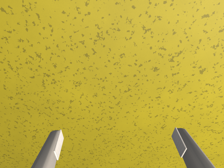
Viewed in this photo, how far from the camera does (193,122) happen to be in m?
0.213

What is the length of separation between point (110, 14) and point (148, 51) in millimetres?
53

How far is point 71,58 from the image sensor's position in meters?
0.154

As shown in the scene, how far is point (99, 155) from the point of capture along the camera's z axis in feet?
0.830

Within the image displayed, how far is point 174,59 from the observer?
0.523 feet

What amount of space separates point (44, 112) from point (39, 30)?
0.109 metres

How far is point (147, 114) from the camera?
201 mm

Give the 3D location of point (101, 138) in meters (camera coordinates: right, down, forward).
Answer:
(-0.017, 0.087, 0.227)

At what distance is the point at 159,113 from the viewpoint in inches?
7.92

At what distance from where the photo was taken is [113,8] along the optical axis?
0.131 meters

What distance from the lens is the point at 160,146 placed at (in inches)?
9.55

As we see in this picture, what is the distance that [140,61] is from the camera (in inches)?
6.26

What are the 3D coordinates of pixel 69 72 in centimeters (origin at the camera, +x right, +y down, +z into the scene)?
(-4.8, -1.3, 16.3)

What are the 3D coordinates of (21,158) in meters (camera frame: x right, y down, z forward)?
(-0.164, 0.134, 0.251)
